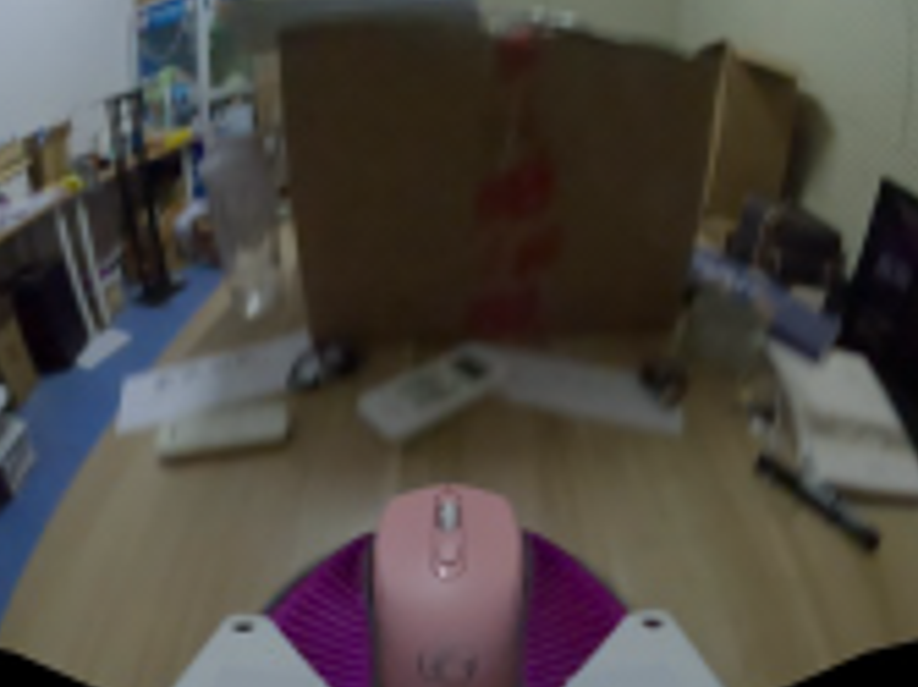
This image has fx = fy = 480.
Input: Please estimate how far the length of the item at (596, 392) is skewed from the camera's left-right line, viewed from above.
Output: 24 deg
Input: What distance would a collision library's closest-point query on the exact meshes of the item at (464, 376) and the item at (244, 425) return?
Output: 2.4 inches
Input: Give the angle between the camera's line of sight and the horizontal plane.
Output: 32 deg
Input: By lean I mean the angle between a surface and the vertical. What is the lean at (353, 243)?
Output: 1 deg
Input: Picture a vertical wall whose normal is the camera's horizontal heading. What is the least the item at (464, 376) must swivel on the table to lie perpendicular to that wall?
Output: 48 deg
